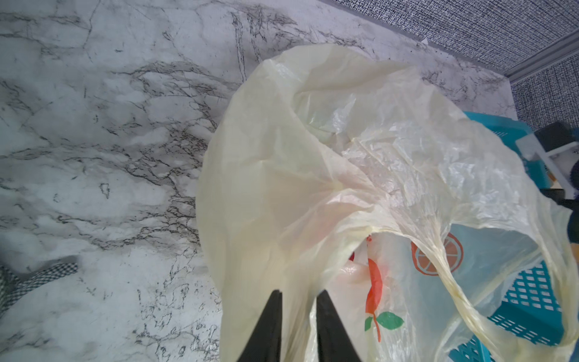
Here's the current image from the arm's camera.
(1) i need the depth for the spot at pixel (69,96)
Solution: ~21.2 centimeters
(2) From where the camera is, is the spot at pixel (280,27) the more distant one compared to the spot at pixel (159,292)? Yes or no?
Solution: yes
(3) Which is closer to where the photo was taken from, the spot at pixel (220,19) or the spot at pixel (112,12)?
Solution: the spot at pixel (112,12)
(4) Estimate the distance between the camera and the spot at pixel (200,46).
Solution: ~27.1 centimeters
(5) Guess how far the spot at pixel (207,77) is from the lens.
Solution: ~26.8 centimeters
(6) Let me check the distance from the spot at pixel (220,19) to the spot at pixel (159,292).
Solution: ~33.7 centimeters
